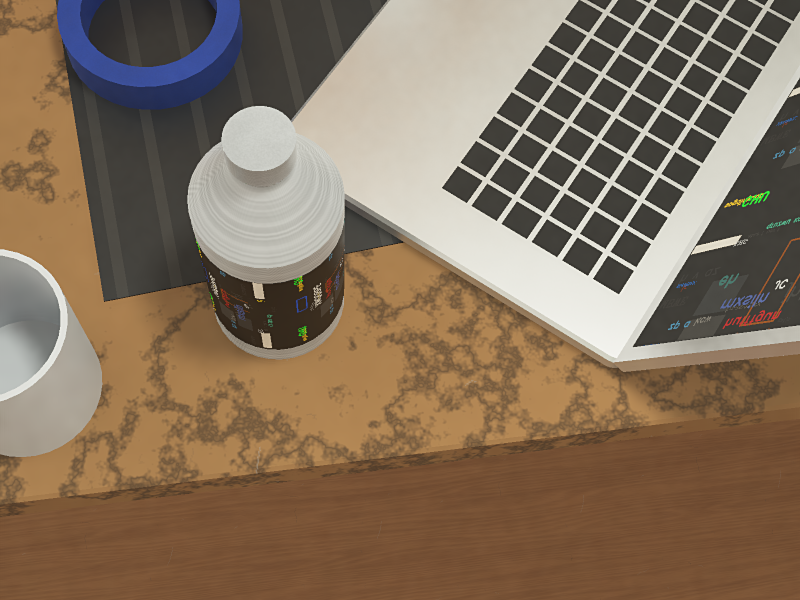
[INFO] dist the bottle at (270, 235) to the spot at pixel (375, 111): 7 in
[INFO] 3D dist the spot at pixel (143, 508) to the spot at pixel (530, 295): 32 in
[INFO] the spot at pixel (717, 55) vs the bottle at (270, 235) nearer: the bottle at (270, 235)
